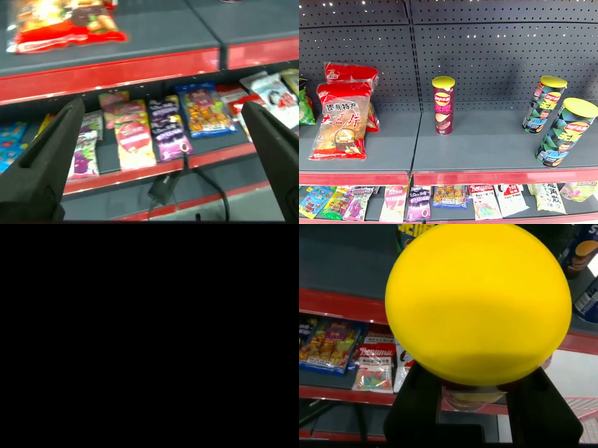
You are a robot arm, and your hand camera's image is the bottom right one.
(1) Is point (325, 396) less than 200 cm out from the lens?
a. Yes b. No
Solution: a
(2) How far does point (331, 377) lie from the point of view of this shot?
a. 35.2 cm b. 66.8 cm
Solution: b
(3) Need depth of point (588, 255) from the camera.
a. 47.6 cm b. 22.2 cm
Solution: a
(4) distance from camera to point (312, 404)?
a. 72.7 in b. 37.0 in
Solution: b
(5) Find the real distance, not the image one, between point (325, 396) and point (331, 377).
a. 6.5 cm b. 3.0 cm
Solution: a
